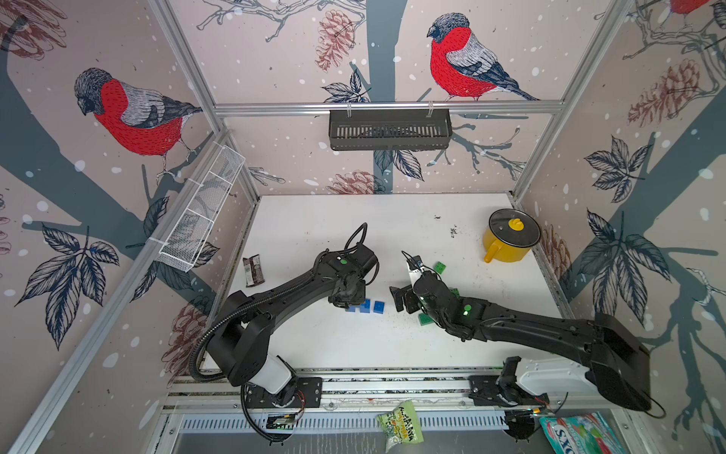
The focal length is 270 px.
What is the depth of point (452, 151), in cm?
111.9
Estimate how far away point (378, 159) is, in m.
1.140
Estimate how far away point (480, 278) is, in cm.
97.2
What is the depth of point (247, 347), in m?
0.422
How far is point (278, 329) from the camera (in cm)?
48.8
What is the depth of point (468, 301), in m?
0.611
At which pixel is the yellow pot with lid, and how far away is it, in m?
(511, 234), 0.945 m
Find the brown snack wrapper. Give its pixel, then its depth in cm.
(253, 270), 98.2 cm
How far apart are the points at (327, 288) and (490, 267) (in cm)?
67.8
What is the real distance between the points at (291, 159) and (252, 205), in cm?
32.1
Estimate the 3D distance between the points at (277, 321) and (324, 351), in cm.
43.1
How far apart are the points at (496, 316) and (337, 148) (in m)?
0.679
